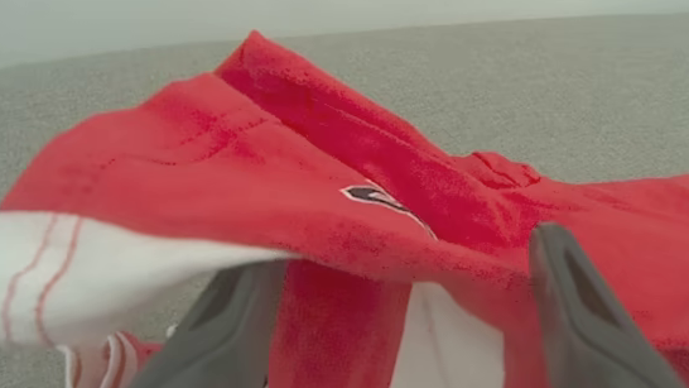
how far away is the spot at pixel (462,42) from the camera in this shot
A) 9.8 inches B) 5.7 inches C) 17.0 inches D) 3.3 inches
C)
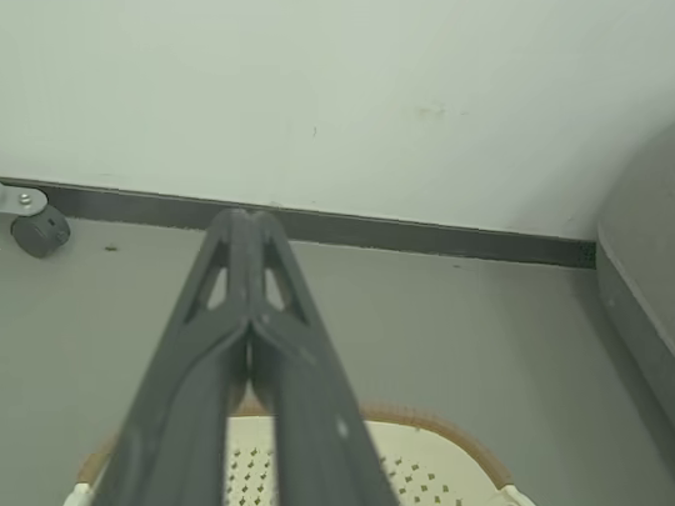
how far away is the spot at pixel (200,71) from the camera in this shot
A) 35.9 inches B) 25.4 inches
B)
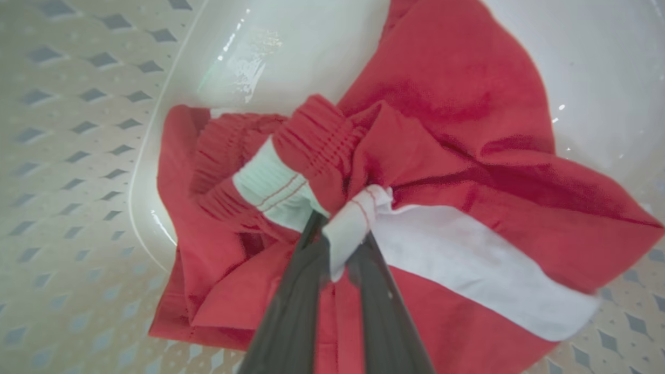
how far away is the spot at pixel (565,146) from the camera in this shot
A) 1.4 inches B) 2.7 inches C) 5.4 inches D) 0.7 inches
C)
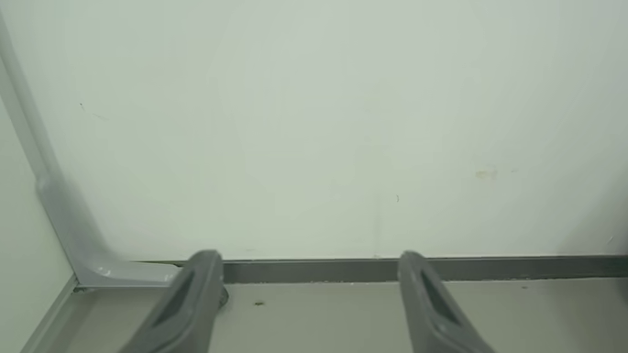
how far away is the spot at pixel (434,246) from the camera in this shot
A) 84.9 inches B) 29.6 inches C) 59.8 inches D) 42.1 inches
B)
